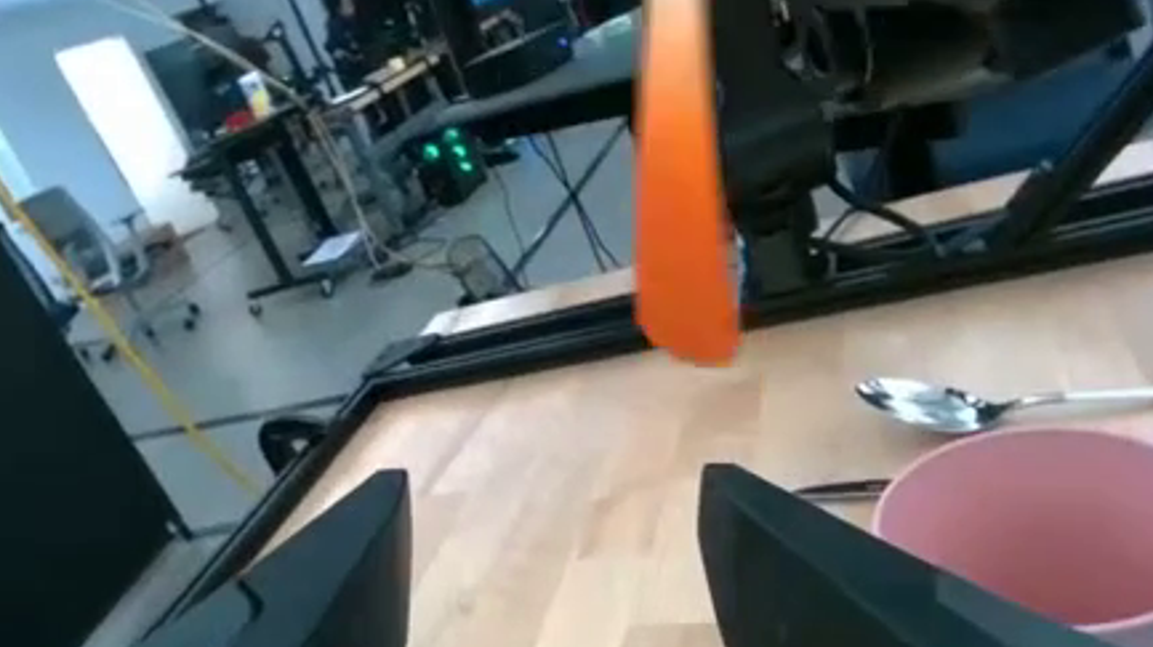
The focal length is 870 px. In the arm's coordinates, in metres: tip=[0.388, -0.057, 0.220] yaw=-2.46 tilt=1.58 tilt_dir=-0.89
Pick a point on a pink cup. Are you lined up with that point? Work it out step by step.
Pink cup: pixel (1074, 517)
Where the gripper would land, going straight down: below the picture
Error right in the picture ~ 0.128 m
Error up in the picture ~ 0.118 m
Picture right, in the arm's axes = (cos(yaw), sin(yaw)) = (cos(-2.46), sin(-2.46)) = (-0.777, -0.630)
Picture up, in the arm's axes = (-sin(yaw), cos(yaw)) = (0.630, -0.777)
Move = error right * picture right + error up * picture up = 0.128 * (-0.777, -0.630) + 0.118 * (0.630, -0.777) = (-0.025, -0.172) m
Target = tip + move = (0.388, -0.057) + (-0.025, -0.172) = (0.363, -0.229) m
Distance to move = sqrt((-0.025)**2 + (-0.172)**2) = 0.174 m
Lined up (within 0.02 m)? 0.174 >= 0.02, so no
